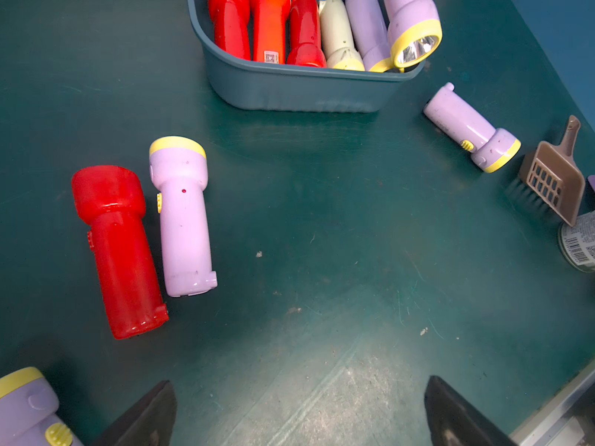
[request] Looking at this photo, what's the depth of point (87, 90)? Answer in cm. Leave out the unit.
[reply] 24.1
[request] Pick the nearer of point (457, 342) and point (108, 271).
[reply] point (108, 271)
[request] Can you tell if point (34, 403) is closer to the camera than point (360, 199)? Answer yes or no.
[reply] yes
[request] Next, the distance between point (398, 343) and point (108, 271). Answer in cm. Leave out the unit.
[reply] 25.5
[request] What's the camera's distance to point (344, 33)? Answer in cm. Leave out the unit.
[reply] 28.9
